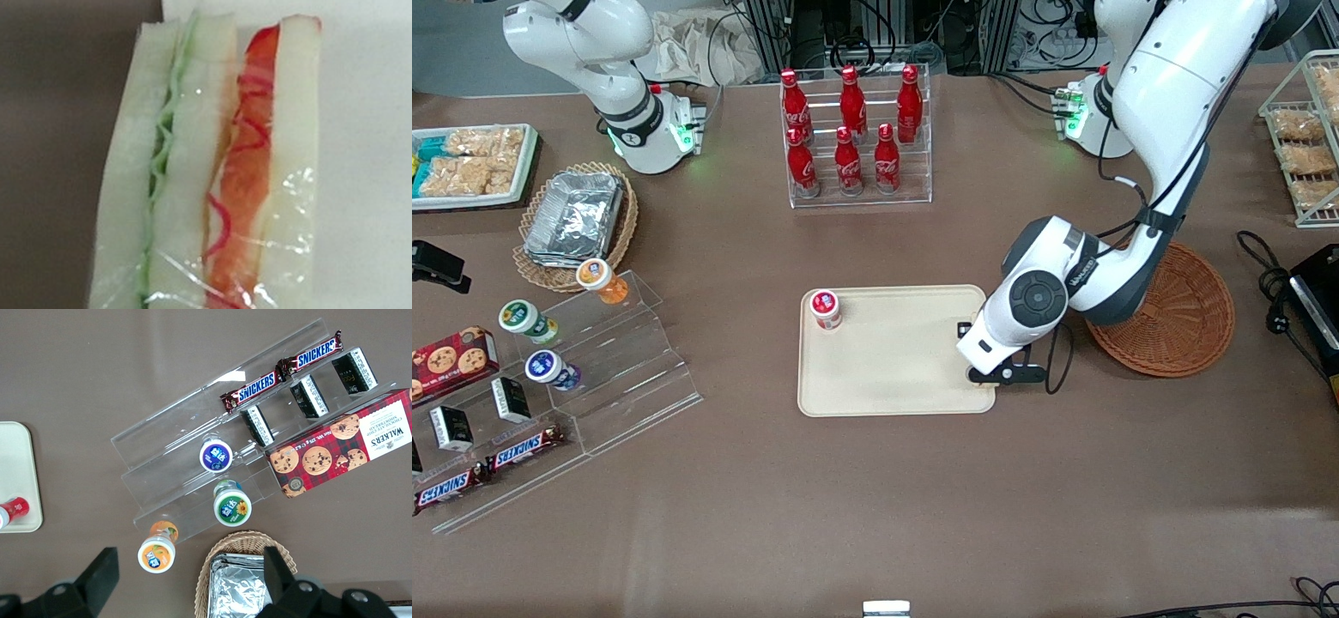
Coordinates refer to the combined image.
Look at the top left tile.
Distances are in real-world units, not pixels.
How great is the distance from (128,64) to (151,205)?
104mm

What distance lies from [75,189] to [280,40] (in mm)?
122

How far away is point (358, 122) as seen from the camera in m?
0.211

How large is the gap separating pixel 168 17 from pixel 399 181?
10.8 centimetres

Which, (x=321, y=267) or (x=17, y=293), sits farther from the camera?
(x=17, y=293)

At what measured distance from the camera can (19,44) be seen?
0.218m

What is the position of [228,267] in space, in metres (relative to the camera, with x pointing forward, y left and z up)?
(0.114, -0.005, -0.023)

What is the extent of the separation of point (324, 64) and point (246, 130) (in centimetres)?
8.7

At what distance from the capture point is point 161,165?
0.423ft

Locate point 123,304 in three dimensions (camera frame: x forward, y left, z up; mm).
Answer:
(115, 16, -30)

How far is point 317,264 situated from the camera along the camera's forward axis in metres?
0.232

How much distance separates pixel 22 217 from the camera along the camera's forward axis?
241 millimetres

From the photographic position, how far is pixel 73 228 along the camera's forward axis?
24.1 cm

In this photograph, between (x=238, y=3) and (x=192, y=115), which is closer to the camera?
(x=192, y=115)

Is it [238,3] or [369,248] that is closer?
[238,3]

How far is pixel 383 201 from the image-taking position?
22.0 centimetres

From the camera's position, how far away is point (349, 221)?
22.4 cm
